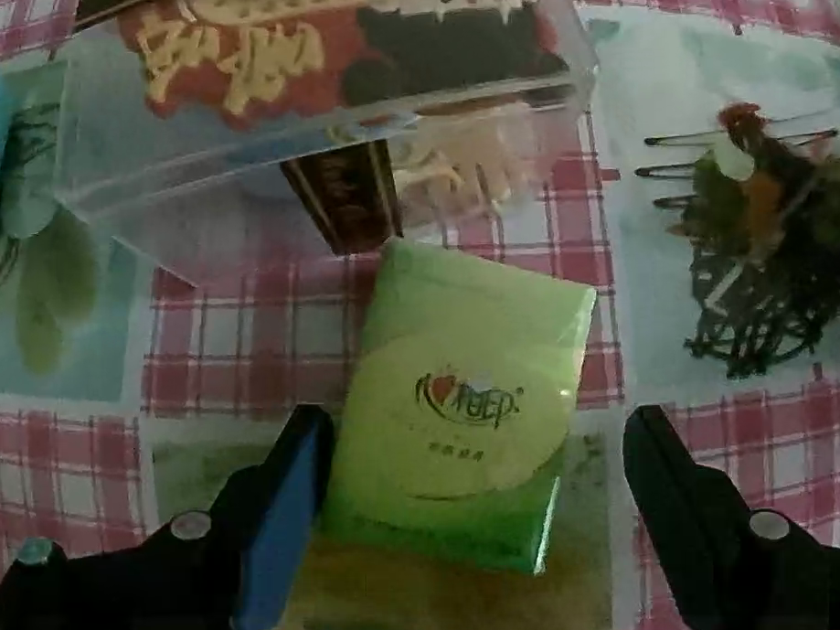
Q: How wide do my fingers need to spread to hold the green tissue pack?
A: 4.3 cm
